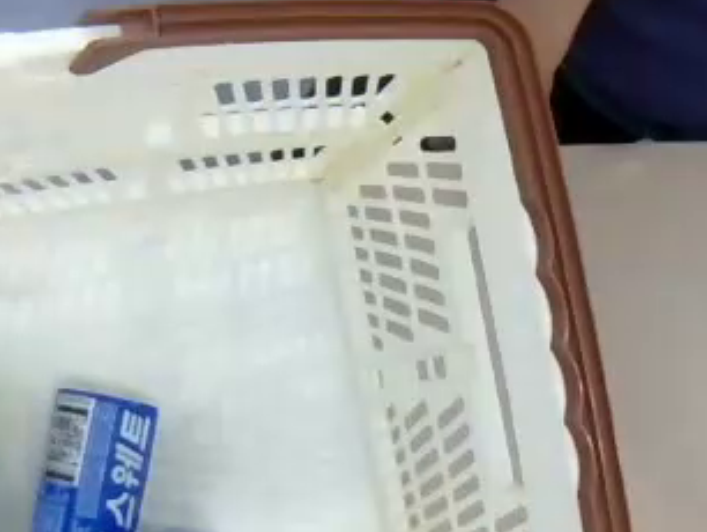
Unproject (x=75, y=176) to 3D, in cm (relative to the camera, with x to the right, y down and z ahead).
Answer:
(-12.5, -4.2, 36.3)

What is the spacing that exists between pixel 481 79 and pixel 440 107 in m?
0.032

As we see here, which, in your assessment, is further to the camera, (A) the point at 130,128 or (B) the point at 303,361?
(B) the point at 303,361

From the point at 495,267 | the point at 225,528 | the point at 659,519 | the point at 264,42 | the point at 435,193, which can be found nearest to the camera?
the point at 264,42

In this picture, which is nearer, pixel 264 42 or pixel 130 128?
pixel 264 42

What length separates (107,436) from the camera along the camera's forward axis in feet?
1.122

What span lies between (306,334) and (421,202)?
101mm

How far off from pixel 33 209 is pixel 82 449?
122 mm

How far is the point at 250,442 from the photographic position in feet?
1.344

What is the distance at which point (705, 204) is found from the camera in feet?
1.881

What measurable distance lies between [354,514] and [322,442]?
0.041m

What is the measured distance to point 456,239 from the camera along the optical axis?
1.150ft

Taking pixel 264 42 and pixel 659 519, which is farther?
pixel 659 519

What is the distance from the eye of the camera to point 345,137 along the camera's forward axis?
38.6 centimetres

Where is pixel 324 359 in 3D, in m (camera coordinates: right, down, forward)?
(-0.015, 0.048, 0.428)

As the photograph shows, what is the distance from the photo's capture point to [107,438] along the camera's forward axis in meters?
0.342

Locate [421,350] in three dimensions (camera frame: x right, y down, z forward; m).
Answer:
(0.032, 0.039, 0.385)

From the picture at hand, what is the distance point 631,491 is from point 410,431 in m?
0.203

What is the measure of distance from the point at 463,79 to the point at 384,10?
4.6cm

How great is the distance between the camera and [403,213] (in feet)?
1.263

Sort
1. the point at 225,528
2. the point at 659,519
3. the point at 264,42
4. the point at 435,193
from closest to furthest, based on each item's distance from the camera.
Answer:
the point at 264,42 → the point at 435,193 → the point at 225,528 → the point at 659,519

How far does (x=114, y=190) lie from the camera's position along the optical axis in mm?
391

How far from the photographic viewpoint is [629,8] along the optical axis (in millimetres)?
553
